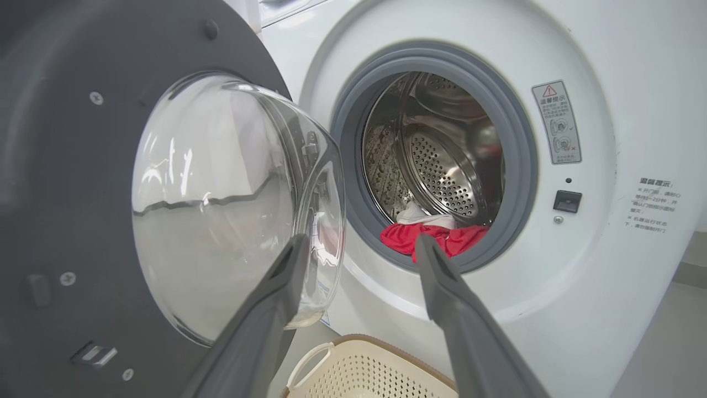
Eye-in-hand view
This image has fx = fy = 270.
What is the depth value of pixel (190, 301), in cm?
I'd estimate 20.9cm.
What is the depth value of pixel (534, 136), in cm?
I'd estimate 27.4cm.
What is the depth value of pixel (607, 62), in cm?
I'd estimate 20.4cm.
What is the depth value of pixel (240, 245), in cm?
I'd estimate 23.4cm.
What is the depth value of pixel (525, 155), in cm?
I'd estimate 28.5cm.
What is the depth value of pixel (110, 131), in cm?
I'd estimate 16.0cm.
